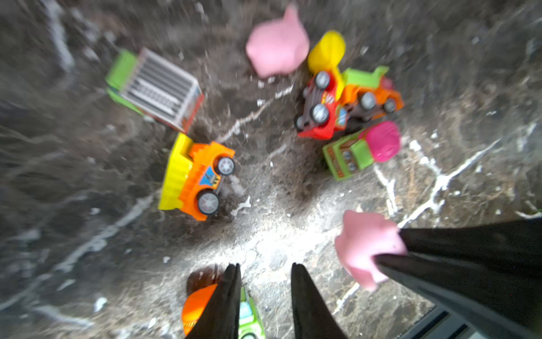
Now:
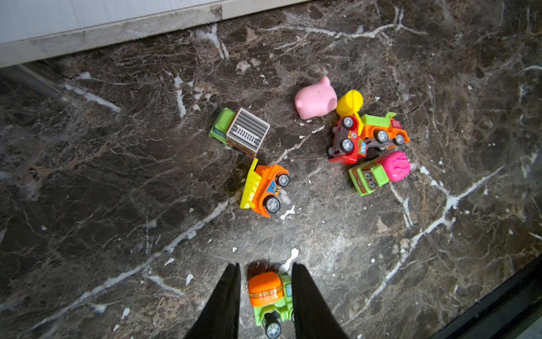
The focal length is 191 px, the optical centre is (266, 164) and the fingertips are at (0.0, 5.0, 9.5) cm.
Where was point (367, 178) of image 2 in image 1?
[346, 158]
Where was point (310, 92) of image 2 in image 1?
[269, 34]
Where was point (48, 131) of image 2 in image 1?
out of view
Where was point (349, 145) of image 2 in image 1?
[323, 113]
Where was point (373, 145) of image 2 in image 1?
[356, 114]
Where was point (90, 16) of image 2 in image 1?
out of view
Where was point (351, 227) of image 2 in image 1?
[324, 219]
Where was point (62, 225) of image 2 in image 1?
out of view
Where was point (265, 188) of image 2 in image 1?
[198, 178]
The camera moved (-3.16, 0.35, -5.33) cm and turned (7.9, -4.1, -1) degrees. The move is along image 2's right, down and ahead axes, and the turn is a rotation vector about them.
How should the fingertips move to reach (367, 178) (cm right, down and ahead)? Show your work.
Match in image 1: (346, 158)
Lens distortion: small
Without the rotation = (346, 158) rotated by (-7.9, 4.1, 1) degrees = (363, 186)
Disparity in y = 186 - 178 = 8 px, too small to triangulate
Depth by eye ~ 19.2 cm
Right of the camera = (x - centre x) * depth / focal length = (367 - 266) * 19.2 / 191 = 10.2 cm
Down from the camera = (y - centre y) * depth / focal length = (178 - 164) * 19.2 / 191 = 1.4 cm
Offset = (right, down, depth) - fingertips = (10.2, 1.4, 19.2) - (0.0, 5.0, 9.5) = (10.2, -3.6, 9.7) cm
Between the fingers? no
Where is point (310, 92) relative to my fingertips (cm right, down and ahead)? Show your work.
Match in image 1: (269, 34)
Lens distortion: small
Without the rotation = (269, 34) rotated by (-7.9, 4.1, 1) degrees = (284, 69)
Disparity in x = 284 - 310 = -26 px
Pixels from centre = 284 - 266 = 18 px
Depth = (focal length * move right - pixels from centre * move ahead) / disparity = (191 * (-3.16) - 18 * (-5.33)) / (-26) = (-603.56 - (-95.94)) / (-26) = -507.62 / (-26) = 19.5 cm
Right of the camera ~ 4.6 cm
Down from the camera ~ -6.9 cm
Offset = (right, down, depth) - fingertips = (4.6, -6.9, 19.5) - (0.0, 5.0, 9.5) = (4.6, -11.9, 10.0) cm
Between the fingers? no
